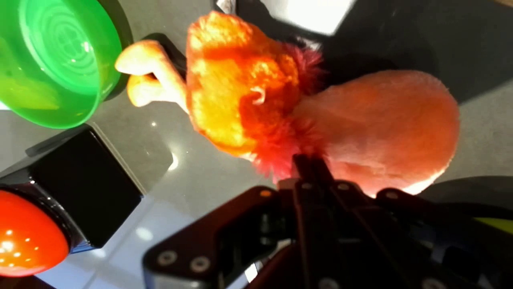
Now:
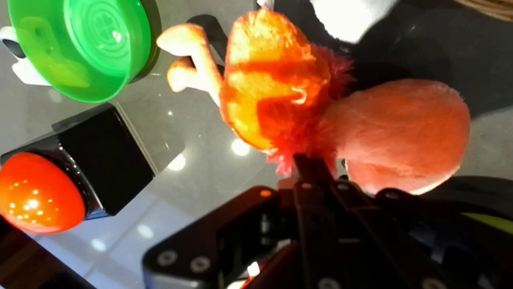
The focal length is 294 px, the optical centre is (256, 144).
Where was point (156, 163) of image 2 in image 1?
[144, 183]
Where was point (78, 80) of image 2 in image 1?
[46, 102]
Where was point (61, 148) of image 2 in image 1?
[32, 182]
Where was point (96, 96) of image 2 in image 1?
[67, 119]
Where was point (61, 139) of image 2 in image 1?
[31, 171]
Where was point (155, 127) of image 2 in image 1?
[138, 145]
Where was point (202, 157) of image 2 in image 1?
[192, 172]
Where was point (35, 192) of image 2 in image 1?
[9, 232]
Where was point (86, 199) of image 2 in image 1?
[67, 232]
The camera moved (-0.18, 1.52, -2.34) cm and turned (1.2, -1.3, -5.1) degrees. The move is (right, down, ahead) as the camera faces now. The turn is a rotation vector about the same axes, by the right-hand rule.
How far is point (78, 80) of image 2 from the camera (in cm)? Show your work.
In image 1: (46, 102)
Lens distortion: small
Corrected for the turn = (46, 102) rotated by (-1.2, 1.3, 5.1) degrees = (61, 91)
Parallax in x = 61 - 78 = -17 px
Pixels from centre = 61 - 256 = -195 px
Depth = (focal length * move right - pixels from centre * move ahead) / parallax = (294 * (-0.18) - (-195) * (-2.34)) / (-17) = (-52.92 - 456.3) / (-17) = -509.22 / (-17) = 30.0 cm
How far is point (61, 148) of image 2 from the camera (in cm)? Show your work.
In image 1: (32, 182)
Lens distortion: small
Corrected for the turn = (32, 182) rotated by (-1.2, 1.3, 5.1) degrees = (39, 168)
Parallax in x = 39 - 61 = -22 px
Pixels from centre = 39 - 256 = -217 px
Depth = (focal length * move right - pixels from centre * move ahead) / parallax = (294 * (-0.18) - (-217) * (-2.34)) / (-22) = (-52.92 - 507.78) / (-22) = -560.7 / (-22) = 25.5 cm
